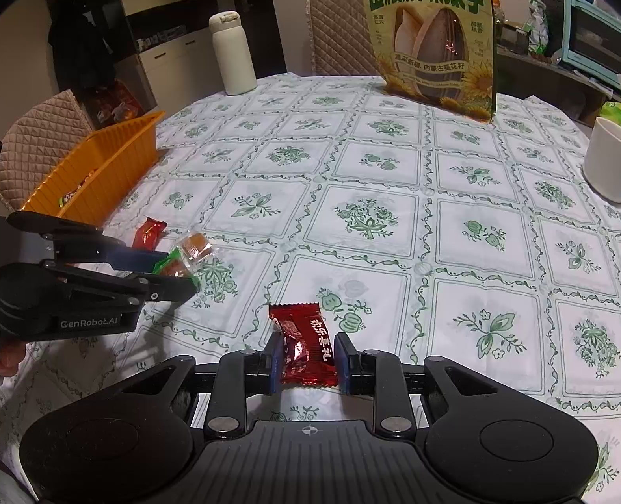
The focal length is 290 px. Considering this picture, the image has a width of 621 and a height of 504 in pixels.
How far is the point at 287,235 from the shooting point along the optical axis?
0.770 feet

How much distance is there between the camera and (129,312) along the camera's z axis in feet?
0.439

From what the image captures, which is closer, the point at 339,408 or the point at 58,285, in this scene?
the point at 58,285

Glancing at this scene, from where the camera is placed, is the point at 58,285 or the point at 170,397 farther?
the point at 58,285

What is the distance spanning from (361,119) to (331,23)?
0.847 m

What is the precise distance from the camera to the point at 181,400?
67 millimetres

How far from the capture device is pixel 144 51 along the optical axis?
1.579m

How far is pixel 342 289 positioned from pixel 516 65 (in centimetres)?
115.3

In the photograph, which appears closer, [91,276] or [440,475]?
[440,475]

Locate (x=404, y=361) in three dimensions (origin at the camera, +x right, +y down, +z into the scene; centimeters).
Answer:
(5.5, 6.3, 15.6)

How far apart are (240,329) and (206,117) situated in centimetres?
42.7

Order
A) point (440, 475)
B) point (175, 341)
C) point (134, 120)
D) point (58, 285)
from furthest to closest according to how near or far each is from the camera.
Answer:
1. point (134, 120)
2. point (175, 341)
3. point (58, 285)
4. point (440, 475)

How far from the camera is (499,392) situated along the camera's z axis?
5.9cm

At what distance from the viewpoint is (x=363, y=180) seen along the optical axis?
0.270 m

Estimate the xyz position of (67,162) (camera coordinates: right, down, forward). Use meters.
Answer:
(-0.415, -0.161, 0.359)

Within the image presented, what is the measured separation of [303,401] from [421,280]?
0.361 ft

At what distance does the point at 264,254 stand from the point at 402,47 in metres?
0.363

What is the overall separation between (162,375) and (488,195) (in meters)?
0.281

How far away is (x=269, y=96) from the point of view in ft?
1.534

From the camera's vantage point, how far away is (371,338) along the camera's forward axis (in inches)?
6.64

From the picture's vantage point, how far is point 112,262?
0.187 metres

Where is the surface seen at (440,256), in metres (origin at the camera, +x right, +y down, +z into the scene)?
(0.095, 0.002, 0.201)

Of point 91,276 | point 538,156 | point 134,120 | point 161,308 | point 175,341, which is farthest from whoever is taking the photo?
point 134,120
